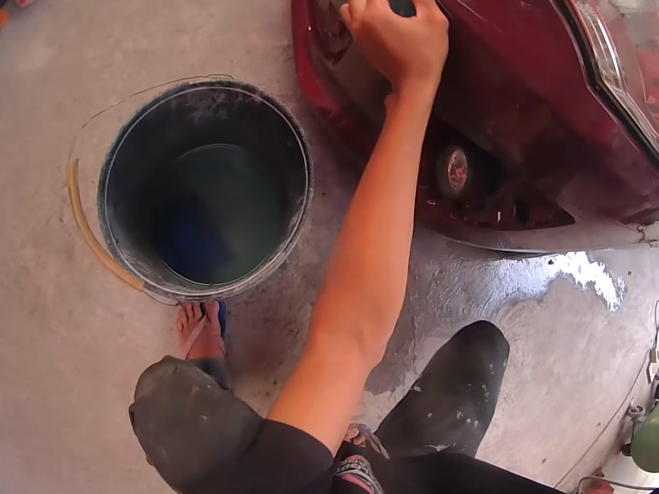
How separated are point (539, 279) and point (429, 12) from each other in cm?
103.0

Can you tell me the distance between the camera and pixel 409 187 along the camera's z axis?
290 millimetres

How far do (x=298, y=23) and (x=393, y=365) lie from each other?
85.9cm

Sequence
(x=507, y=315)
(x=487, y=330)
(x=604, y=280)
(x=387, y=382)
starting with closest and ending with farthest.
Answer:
1. (x=487, y=330)
2. (x=387, y=382)
3. (x=507, y=315)
4. (x=604, y=280)

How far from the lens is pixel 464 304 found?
2.790 feet

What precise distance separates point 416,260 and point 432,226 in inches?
11.08

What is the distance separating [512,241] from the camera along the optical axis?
0.807 meters

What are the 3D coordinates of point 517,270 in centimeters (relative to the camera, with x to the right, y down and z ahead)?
(60.8, 7.4, 92.4)

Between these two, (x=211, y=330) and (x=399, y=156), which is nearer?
(x=399, y=156)

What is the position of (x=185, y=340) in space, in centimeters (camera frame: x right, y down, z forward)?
(-31.6, 19.1, 62.1)

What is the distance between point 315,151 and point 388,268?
0.564 metres

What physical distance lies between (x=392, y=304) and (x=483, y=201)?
0.790 feet

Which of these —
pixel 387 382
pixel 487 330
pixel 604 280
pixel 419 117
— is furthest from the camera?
pixel 604 280

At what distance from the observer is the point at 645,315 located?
127.4cm

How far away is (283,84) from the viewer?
77.5cm

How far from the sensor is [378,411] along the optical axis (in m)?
0.754

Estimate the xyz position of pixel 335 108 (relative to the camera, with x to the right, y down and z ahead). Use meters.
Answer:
(0.003, -0.249, 0.545)

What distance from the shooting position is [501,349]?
0.530m

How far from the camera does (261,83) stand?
754 millimetres

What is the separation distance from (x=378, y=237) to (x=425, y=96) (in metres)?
0.138

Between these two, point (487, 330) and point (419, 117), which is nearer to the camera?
point (419, 117)

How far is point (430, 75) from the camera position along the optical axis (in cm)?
25.4

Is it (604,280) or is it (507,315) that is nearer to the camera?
(507,315)
